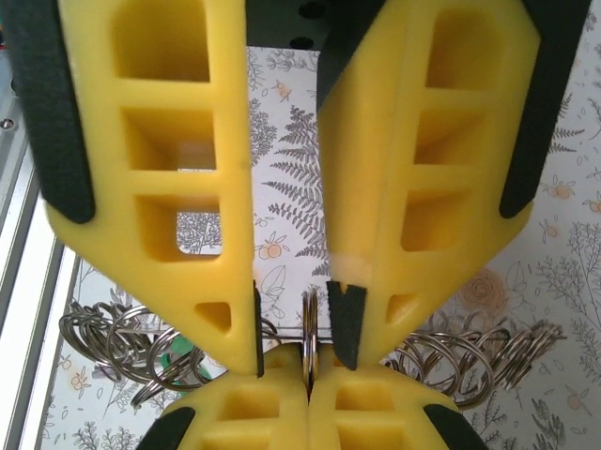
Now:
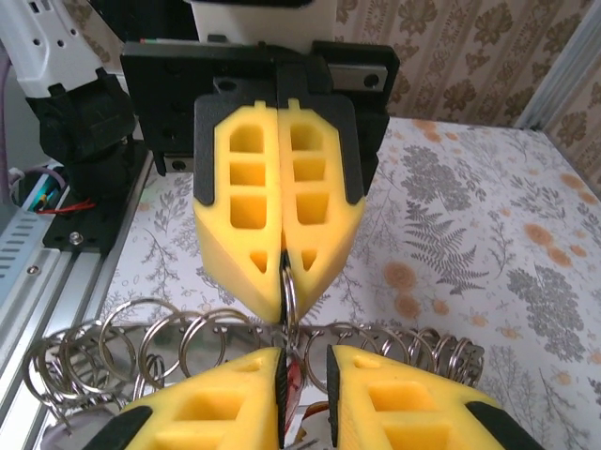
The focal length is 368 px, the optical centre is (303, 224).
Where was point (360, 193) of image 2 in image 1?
moved
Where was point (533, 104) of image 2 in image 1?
out of view
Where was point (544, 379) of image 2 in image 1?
out of view
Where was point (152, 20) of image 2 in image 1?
out of view
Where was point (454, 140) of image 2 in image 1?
out of view
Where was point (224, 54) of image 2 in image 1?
moved
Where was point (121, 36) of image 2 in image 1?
out of view
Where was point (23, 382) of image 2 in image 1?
[21, 256]
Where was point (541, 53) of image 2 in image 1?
out of view
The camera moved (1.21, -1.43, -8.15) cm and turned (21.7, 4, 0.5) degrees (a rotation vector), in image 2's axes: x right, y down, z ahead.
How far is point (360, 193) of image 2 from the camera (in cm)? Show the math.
In image 1: it moved, so can't triangulate
Depth ≈ 11.2 cm
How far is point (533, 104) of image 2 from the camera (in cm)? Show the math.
In image 1: out of view, so can't triangulate
Depth ≈ 75.5 cm
